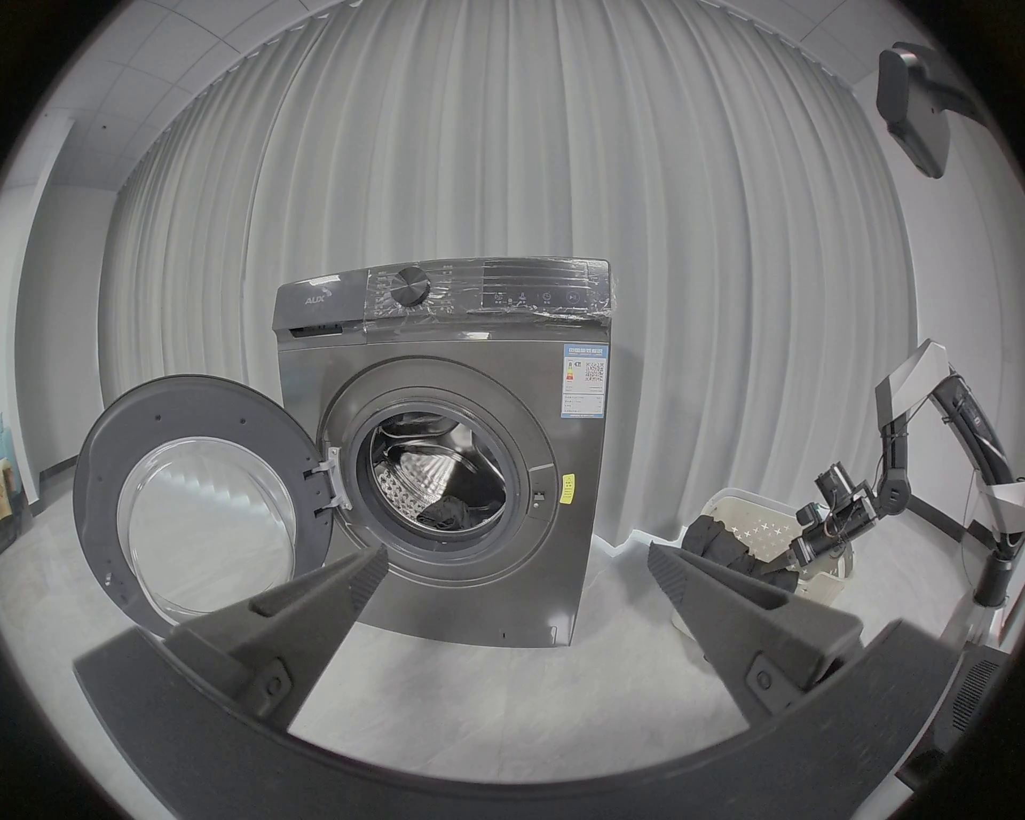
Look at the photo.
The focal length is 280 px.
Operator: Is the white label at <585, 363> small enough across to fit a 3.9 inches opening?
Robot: yes
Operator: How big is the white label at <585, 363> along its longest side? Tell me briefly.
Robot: It's 4.3 inches long.
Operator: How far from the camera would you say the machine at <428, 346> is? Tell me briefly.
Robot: Roughly 15.8 inches.
